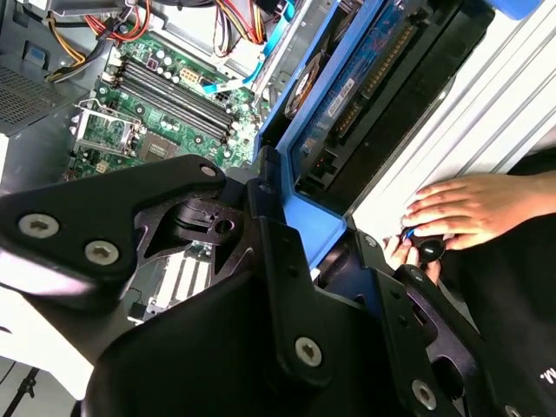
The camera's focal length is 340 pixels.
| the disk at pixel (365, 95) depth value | 0.126 m |
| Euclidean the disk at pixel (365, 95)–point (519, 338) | 0.634 m |
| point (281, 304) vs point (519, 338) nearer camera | point (281, 304) |
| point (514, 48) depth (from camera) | 0.397 m |
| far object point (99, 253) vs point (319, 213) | point (319, 213) |
